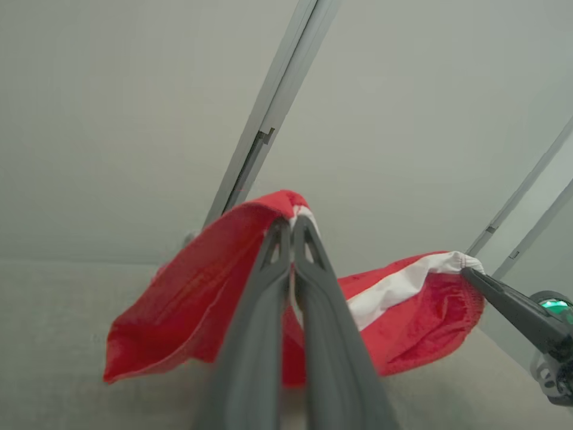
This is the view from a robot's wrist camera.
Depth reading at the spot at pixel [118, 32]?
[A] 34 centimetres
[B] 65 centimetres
A
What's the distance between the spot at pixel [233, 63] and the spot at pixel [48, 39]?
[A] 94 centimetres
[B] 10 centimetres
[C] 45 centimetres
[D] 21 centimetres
D
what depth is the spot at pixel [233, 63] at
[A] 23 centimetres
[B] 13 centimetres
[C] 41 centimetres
C
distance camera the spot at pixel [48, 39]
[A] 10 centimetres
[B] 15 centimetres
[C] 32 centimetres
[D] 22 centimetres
C
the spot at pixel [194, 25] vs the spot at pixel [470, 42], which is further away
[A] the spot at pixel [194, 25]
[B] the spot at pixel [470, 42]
B
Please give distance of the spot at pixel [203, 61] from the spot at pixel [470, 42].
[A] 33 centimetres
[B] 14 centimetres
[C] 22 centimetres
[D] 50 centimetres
D
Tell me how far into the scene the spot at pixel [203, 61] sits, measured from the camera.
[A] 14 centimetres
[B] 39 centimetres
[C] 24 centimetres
B
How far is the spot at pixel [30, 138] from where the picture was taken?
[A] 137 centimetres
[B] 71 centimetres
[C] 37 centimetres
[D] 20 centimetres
C
